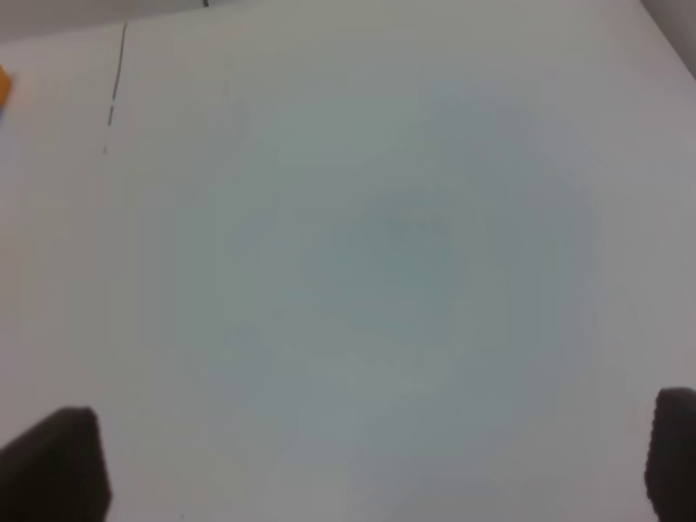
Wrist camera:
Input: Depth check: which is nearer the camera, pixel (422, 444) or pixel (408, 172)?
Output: pixel (422, 444)
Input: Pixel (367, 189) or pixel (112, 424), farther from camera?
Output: pixel (367, 189)
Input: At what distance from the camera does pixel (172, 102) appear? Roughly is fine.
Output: 57 cm
